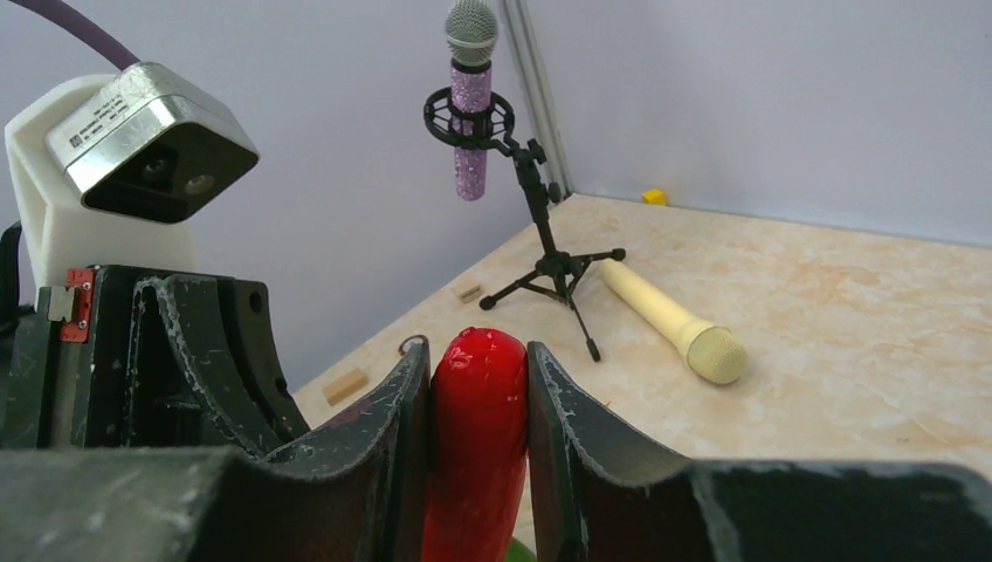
**you're the gripper. is the red pepper less than 0.04 m from your fingertips? Answer yes or no.**
Yes.

